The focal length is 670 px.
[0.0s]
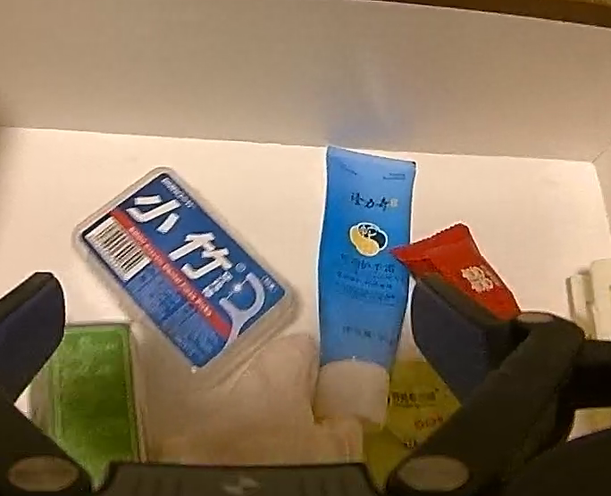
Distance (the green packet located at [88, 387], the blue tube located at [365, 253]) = 5.4 in
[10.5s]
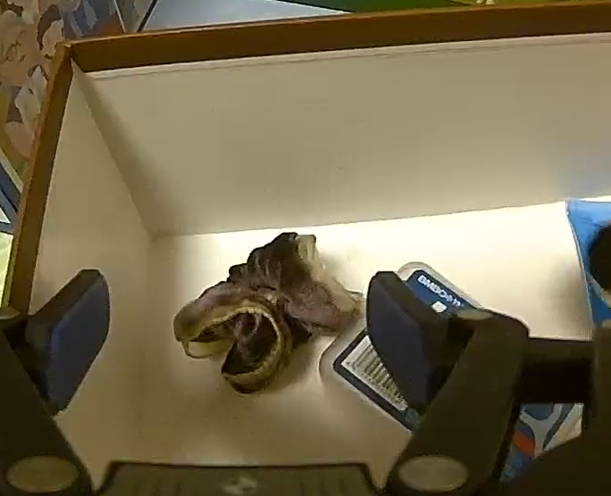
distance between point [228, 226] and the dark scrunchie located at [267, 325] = 2.5 in
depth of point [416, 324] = 4.3 in
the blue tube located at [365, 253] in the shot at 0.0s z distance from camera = 11.8 in
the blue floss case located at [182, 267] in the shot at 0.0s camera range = 10.4 in
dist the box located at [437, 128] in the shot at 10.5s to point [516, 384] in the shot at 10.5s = 6.0 in
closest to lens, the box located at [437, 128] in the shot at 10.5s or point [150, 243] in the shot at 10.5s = The box located at [437, 128] in the shot at 10.5s
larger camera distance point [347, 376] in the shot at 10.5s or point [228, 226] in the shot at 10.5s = Point [228, 226] in the shot at 10.5s
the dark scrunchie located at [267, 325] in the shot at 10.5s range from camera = 8.9 in
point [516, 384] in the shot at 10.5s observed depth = 3.3 in
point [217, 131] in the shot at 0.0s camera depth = 12.5 in
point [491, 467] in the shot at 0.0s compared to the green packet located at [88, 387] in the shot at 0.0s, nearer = Point [491, 467] in the shot at 0.0s
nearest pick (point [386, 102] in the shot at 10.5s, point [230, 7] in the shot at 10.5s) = Point [386, 102] in the shot at 10.5s
